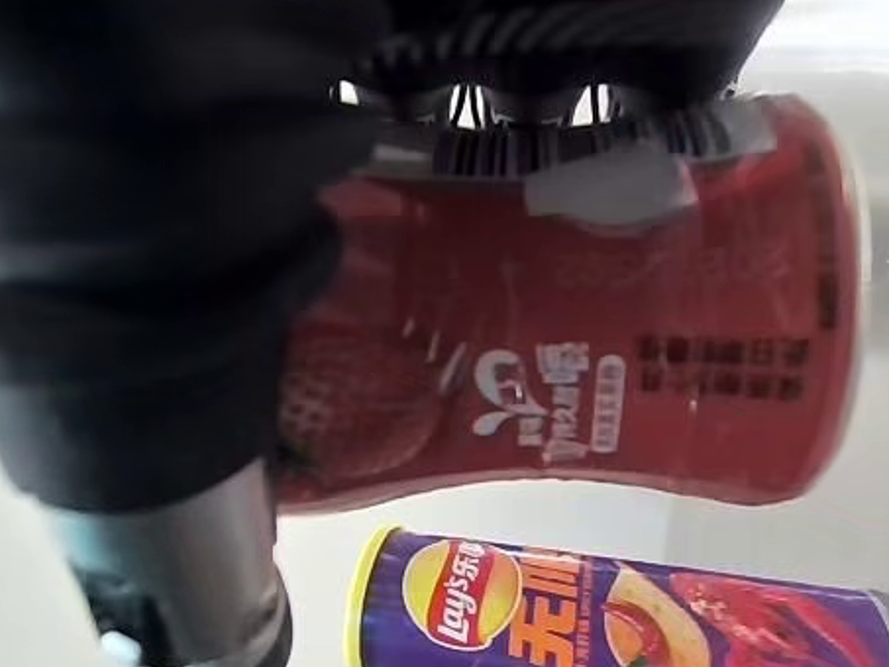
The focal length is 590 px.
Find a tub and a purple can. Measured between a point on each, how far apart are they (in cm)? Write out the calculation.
Tub: at (589, 342), depth ≈ 8.2 cm
Purple can: at (630, 648), depth ≈ 22.5 cm
Offset in the image plane ≈ 12.5 cm
Depth offset = 22.5 − 8.2 = 14.3 cm
Straight-line distance = √(offset in the image plane² + depth offset²) = √(12.5² + 14.3²) = 19.0 cm
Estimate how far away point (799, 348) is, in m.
0.08
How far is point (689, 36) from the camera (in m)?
0.07
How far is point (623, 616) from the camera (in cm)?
23.2
